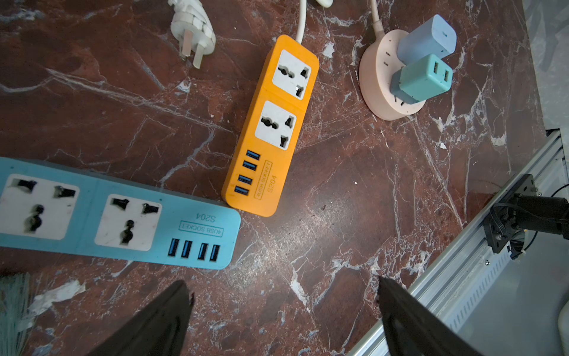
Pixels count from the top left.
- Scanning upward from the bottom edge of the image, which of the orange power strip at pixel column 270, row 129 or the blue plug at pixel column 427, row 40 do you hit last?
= the blue plug
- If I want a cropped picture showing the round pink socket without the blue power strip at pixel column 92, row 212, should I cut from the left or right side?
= left
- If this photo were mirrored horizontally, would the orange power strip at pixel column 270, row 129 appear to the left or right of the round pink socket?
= right
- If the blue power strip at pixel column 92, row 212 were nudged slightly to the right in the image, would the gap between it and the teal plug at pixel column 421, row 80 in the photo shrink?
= yes
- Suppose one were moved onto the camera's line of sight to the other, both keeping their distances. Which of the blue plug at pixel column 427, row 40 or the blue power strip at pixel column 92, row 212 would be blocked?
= the blue plug
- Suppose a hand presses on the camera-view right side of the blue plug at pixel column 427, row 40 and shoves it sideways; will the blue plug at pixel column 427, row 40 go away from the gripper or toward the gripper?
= toward the gripper
